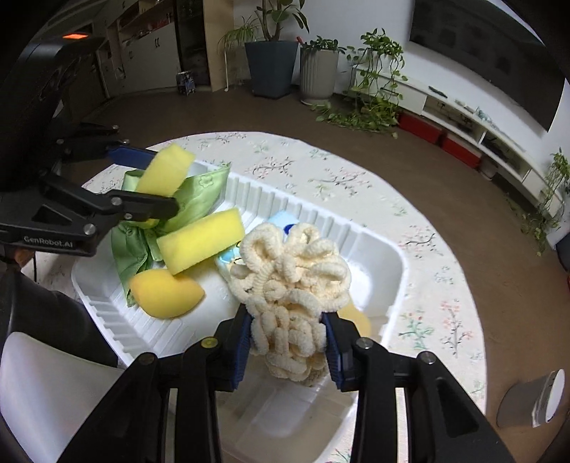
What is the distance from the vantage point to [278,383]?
0.136 metres

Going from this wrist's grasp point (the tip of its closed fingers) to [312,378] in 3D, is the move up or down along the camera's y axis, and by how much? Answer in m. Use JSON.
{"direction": "down", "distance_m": 0.038}

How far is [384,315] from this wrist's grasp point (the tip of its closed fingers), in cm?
7.3

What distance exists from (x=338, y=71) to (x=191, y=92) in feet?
5.136

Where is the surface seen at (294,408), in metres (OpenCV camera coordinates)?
(0.006, 0.115, 0.125)

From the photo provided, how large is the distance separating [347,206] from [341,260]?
0.141 metres

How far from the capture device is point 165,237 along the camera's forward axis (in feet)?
0.459

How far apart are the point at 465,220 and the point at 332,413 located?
1.183 metres

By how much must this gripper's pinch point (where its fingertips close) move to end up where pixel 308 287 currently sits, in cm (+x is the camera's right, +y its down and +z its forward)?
(1.0, -1.7, -2.4)

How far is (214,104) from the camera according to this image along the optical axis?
1505mm

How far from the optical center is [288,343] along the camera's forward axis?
93 mm

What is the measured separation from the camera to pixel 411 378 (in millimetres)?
61

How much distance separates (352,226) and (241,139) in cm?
22.7

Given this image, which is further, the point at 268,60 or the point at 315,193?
the point at 268,60

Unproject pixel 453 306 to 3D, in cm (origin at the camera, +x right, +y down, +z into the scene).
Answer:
(16.8, 6.0, 16.5)

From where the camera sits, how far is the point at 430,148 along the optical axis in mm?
1198

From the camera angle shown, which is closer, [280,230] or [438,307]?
[280,230]

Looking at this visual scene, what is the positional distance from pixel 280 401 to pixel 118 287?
181 millimetres

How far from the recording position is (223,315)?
0.164m

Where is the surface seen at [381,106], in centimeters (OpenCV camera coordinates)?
(61.7, -91.1, 109.8)

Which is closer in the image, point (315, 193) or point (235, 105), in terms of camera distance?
point (315, 193)

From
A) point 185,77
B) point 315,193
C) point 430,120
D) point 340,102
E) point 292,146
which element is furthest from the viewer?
point 185,77

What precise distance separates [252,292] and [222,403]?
9.5cm

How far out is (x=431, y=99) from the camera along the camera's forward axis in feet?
3.423

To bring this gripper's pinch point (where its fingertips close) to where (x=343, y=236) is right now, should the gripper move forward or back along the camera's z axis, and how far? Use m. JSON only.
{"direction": "forward", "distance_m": 0.057}

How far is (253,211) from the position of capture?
0.713 feet

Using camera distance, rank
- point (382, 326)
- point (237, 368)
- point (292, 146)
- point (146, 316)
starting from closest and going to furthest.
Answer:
point (237, 368) → point (382, 326) → point (146, 316) → point (292, 146)
